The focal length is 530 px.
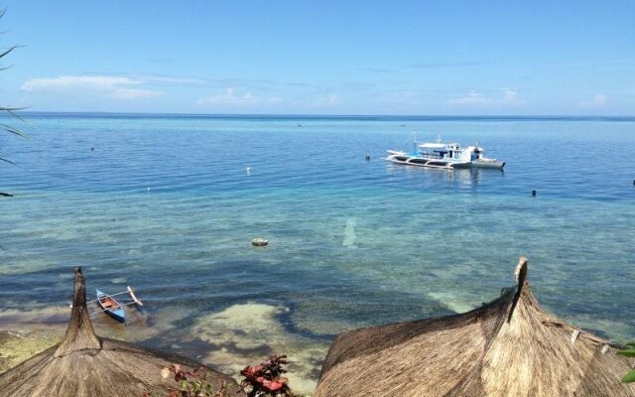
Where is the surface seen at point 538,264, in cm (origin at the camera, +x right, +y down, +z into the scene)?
(1045, 312, 2492)

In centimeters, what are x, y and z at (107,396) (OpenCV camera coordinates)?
(-248, 233, 621)

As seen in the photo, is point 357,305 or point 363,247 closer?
point 357,305

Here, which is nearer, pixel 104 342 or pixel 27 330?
pixel 104 342

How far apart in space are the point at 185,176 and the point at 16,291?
117ft

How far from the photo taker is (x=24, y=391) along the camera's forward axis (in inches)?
246

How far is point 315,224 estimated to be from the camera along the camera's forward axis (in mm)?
33344

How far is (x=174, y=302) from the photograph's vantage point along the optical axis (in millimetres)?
19844

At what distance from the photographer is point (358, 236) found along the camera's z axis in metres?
30.3

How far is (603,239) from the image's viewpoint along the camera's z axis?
29.8 metres

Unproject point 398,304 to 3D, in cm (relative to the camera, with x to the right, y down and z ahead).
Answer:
(307, 401, 1997)

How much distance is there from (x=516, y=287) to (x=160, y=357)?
494cm

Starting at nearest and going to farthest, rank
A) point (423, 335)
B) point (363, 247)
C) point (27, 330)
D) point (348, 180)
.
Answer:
point (423, 335), point (27, 330), point (363, 247), point (348, 180)

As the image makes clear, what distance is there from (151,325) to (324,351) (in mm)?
6139

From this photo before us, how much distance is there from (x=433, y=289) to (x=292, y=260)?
7085 millimetres

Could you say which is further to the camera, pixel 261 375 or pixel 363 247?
pixel 363 247

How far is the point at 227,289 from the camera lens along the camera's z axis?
21.3 meters

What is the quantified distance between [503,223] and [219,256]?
760 inches

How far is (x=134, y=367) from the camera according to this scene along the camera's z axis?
6.77m

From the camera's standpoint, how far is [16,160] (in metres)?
69.1

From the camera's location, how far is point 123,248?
2698cm

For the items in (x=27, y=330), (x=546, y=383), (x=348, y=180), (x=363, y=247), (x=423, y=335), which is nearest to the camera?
(x=546, y=383)

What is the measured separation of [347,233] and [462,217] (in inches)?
406
